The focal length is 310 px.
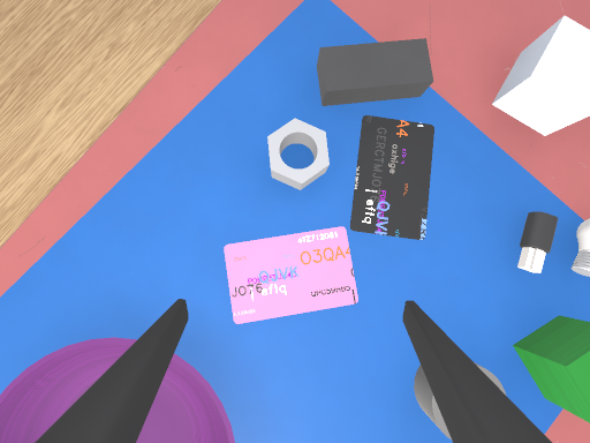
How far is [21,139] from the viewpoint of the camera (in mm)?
985

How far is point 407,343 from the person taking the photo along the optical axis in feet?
0.687

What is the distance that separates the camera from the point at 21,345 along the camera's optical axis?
200 mm

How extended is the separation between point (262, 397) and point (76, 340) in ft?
0.418

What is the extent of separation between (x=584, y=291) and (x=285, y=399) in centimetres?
22.4

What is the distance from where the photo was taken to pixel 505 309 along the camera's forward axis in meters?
0.214

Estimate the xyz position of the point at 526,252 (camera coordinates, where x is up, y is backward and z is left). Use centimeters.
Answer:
(-2.1, -21.2, -16.0)

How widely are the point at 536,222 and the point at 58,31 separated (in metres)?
1.414

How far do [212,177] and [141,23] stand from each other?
114.5cm

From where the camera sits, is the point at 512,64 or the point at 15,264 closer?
the point at 15,264

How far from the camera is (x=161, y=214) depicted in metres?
0.212

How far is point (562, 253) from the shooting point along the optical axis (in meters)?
0.220

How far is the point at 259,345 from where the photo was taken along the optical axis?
206 mm

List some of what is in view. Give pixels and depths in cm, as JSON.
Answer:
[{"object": "nut", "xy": [300, 136], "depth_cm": 20.9}, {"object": "block", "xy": [373, 72], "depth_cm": 20.7}, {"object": "card", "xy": [289, 275], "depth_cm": 21.0}, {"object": "plug", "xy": [536, 240], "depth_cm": 20.7}]

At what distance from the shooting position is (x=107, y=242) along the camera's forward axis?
209mm

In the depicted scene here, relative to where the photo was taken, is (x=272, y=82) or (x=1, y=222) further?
(x=1, y=222)

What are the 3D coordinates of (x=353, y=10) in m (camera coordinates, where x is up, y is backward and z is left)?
(0.162, -0.236, -0.045)

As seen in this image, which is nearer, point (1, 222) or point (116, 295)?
point (116, 295)
